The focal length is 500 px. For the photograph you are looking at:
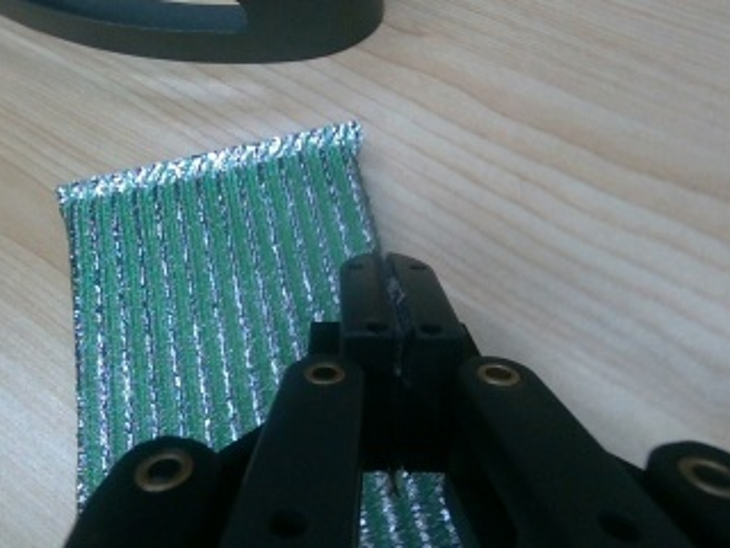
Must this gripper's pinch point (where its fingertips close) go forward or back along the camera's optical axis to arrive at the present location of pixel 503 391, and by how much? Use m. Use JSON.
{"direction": "back", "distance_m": 0.042}

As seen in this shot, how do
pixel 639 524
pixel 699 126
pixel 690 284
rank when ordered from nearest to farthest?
1. pixel 639 524
2. pixel 690 284
3. pixel 699 126

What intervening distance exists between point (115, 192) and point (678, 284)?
172 millimetres

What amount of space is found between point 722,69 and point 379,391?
0.581 feet

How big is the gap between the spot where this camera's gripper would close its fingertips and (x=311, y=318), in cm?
2.2

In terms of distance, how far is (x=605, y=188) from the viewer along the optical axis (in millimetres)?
159

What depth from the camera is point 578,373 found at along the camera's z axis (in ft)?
0.453

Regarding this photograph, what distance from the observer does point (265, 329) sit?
126 mm

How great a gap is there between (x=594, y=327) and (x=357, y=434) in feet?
0.342

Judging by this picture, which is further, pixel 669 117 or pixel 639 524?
pixel 669 117

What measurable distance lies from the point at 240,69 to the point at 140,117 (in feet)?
0.129

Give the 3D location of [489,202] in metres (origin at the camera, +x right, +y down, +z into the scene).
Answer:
(0.038, -0.022, 0.157)

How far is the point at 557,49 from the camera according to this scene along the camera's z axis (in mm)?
180

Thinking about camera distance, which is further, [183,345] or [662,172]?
[662,172]

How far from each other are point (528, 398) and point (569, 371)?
0.077 meters

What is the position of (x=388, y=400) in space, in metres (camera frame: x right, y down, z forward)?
(0.004, 0.021, 0.081)

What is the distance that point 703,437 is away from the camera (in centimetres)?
13.3

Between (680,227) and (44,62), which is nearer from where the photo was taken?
(680,227)

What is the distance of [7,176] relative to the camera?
15.9 centimetres

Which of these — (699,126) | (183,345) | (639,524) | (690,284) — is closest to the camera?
(639,524)

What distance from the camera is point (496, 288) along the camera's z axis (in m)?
0.146

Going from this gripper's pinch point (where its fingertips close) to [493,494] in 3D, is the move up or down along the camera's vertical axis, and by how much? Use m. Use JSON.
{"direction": "down", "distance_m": 0.022}

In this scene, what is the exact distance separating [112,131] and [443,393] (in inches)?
5.86

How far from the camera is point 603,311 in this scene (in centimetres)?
14.4

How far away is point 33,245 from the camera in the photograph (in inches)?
5.90

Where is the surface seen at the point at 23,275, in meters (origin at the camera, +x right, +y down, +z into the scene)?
(-0.106, 0.000, 0.146)

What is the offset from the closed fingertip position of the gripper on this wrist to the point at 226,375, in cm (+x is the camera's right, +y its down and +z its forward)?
(-3.5, 1.8, 0.6)
